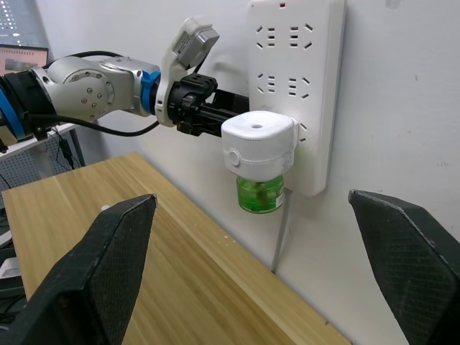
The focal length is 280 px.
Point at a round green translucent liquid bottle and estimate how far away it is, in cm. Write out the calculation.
Position in the image: (257, 197)
Edge pixels: (237, 195), (283, 194)
Size in pixels = √((283 - 237)² + (195 - 194)²) = 46 px
Actual size ≈ 3.8 cm
Distance = focal length × actual size / size in pixels = 280 × 3.8 / 46 = 23.1 cm
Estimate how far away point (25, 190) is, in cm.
59.9
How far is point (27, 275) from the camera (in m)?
0.43
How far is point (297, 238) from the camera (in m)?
0.37
